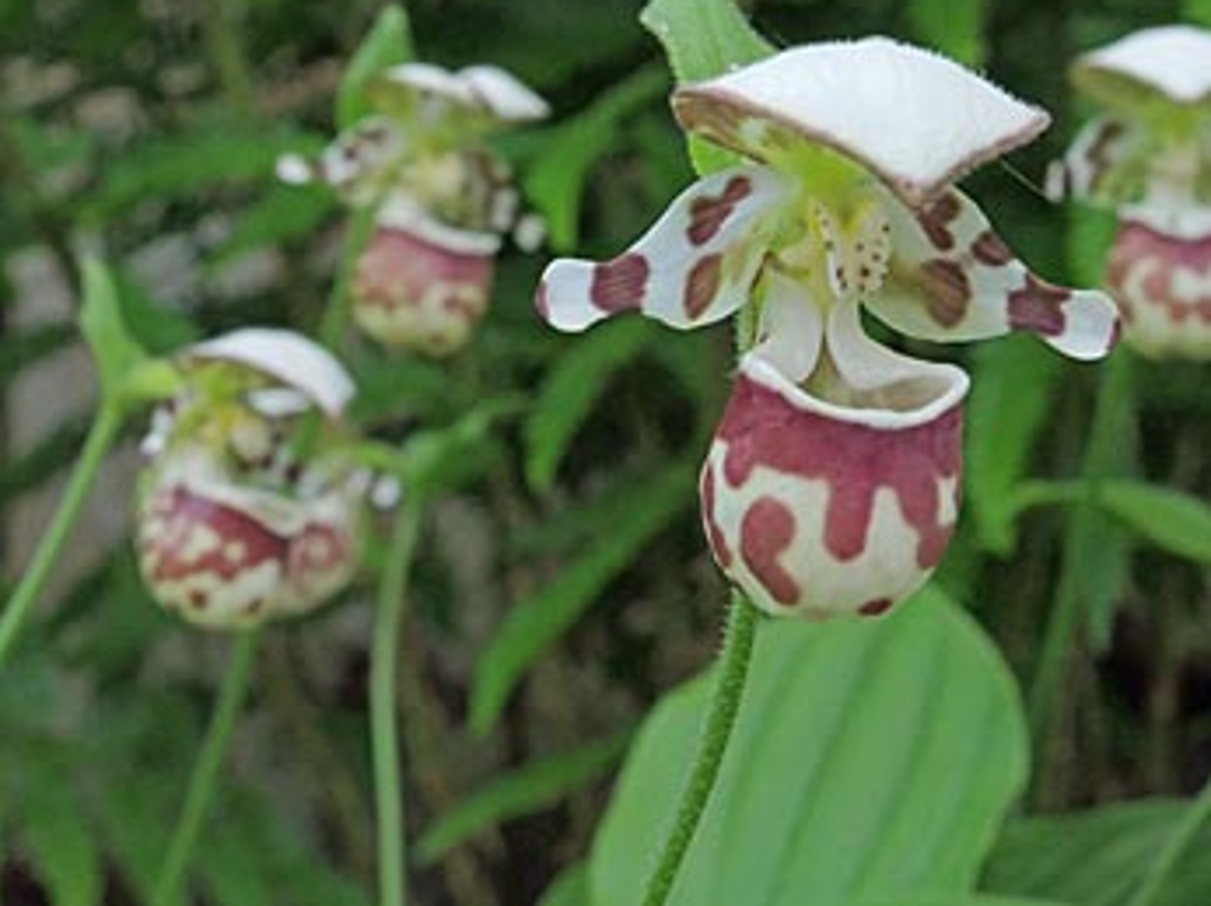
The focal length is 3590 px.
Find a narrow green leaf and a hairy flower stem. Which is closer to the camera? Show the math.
Narrow green leaf: at (572, 589), depth: about 46.6 cm
Hairy flower stem: at (1076, 575), depth: about 38.0 cm
Compare the depths: 38.0 < 46.6
Answer: hairy flower stem
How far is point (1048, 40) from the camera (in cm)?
49.2
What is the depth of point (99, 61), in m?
0.511
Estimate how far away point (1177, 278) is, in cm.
37.3
